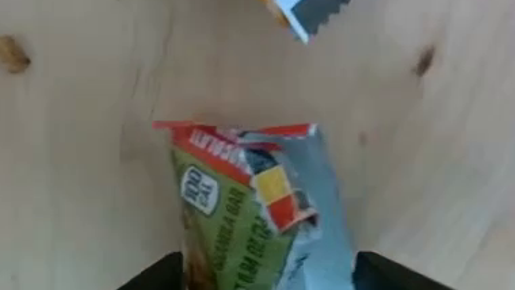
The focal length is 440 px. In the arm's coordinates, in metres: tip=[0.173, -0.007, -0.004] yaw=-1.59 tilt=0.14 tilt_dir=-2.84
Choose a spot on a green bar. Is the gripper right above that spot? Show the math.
Green bar: at (260, 285)
Going straight down, the gripper lands at: (271, 268)
Error right in the image ≈ -0.005 m
Error up in the image ≈ 0.010 m (measured parallel to the ground, though from here the point appears below the landing spot)
Image right, in the arm's axes = (cos(yaw), sin(yaw)) = (cos(-1.59), sin(-1.59)) = (-0.019, -1.000)
Image up, in the arm's axes = (-sin(yaw), cos(yaw)) = (1.000, -0.019)
Move = error right × image right + error up × image up = -0.005 × (-0.019, -1.000) + 0.010 × (1.000, -0.019) = (0.010, 0.005) m
New position = tip + move = (0.173, -0.007) + (0.010, 0.005) = (0.183, -0.002) m
Length of the move = √(0.010² + 0.005²) = 0.011 m
Lined up (within 0.02 m)? 0.011 < 0.02, so yes
